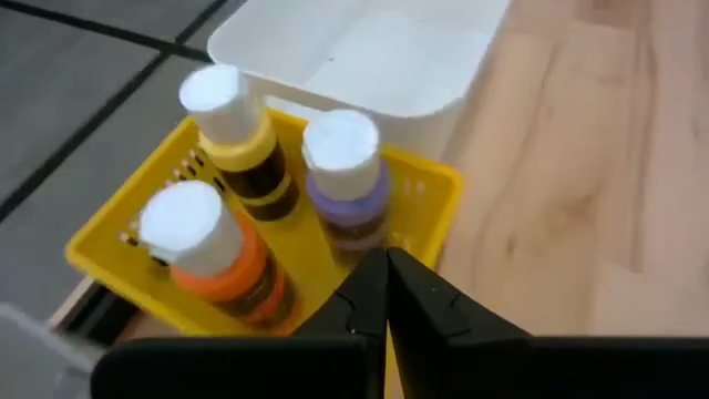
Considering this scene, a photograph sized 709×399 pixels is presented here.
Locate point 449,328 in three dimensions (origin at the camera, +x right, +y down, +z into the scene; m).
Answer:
(0.016, 0.021, 0.061)

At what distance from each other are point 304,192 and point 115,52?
2121 mm

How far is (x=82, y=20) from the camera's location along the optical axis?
2000 mm

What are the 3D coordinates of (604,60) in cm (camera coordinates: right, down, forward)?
(18.9, -10.9, 27.1)

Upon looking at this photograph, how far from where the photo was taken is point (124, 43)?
1835 mm

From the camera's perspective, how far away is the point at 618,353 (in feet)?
0.115

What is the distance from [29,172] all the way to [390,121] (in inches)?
73.03

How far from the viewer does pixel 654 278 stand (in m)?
0.186

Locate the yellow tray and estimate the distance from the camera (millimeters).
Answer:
[105, 237], 173 millimeters

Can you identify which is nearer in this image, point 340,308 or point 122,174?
point 340,308

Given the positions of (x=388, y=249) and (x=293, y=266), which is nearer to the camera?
(x=388, y=249)

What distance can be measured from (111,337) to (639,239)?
0.966ft

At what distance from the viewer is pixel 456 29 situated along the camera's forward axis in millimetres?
302

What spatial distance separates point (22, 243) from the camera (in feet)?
4.170

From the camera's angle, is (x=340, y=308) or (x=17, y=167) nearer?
(x=340, y=308)

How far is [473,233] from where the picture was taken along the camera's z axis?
209mm

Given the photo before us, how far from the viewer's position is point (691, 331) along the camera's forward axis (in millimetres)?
172

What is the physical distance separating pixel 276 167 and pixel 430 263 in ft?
0.285
